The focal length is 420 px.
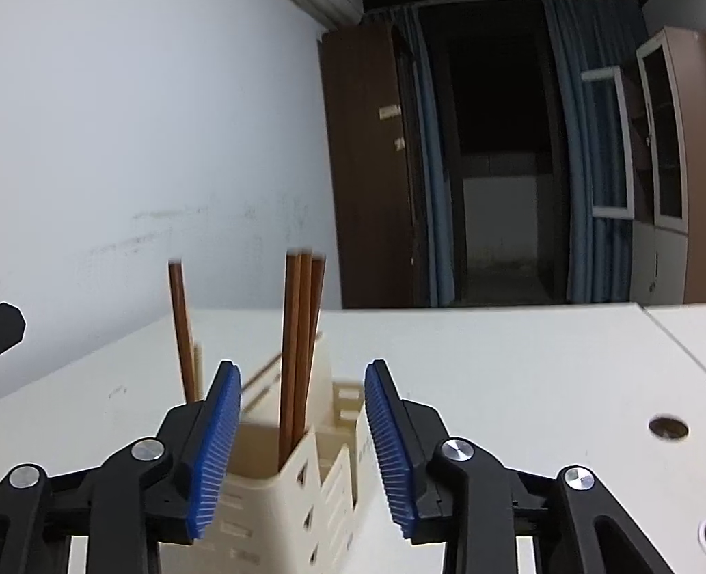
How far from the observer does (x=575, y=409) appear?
0.485 meters

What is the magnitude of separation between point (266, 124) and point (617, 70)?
228.3cm

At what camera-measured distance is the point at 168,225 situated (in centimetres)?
110.1

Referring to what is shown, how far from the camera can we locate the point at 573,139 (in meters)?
2.490

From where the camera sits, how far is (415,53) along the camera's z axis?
273.5 centimetres

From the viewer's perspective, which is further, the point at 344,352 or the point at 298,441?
the point at 344,352

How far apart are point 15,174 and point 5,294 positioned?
0.819 ft

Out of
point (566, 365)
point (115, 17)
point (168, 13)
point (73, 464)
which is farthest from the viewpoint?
point (168, 13)

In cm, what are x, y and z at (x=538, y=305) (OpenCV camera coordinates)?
(142.3, 14.7, 299.2)

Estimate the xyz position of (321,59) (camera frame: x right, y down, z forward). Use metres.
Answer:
(-0.150, -1.293, 2.133)

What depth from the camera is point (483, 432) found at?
18.66 inches

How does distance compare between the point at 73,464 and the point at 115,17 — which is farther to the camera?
the point at 115,17

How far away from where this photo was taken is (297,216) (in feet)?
6.245

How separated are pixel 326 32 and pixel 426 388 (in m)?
2.193

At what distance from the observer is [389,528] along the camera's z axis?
33.8 cm

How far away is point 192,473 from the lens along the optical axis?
71 millimetres

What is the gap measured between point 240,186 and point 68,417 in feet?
3.585

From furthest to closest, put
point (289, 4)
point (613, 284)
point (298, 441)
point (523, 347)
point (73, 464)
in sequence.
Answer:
point (613, 284) > point (289, 4) > point (523, 347) > point (73, 464) > point (298, 441)

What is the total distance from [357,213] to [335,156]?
1.119 ft

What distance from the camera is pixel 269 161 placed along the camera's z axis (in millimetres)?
1650

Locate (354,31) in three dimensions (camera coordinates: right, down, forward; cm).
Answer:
(4.4, -142.2, 203.4)

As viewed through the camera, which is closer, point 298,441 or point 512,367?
point 298,441

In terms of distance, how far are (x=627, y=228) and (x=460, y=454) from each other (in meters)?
3.022
